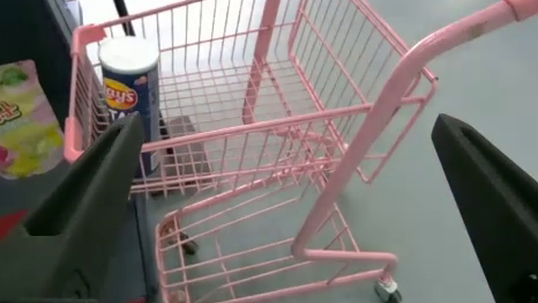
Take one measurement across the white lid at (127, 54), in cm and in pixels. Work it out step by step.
Real size ≈ 6.7 cm
Endpoints: (98, 54), (158, 54)
Size in the image = 158 − 98 = 60 px
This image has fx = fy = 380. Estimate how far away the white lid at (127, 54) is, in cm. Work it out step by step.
Depth = focal length × real size ÷ size in the image = 380 × 6.7 ÷ 60 = 42.4 cm
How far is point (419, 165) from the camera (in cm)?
136.4
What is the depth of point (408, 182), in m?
1.33
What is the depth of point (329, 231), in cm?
119.3
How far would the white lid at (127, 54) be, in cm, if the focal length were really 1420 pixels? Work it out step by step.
Depth = focal length × real size ÷ size in the image = 1420 × 6.7 ÷ 60 = 158.6 cm
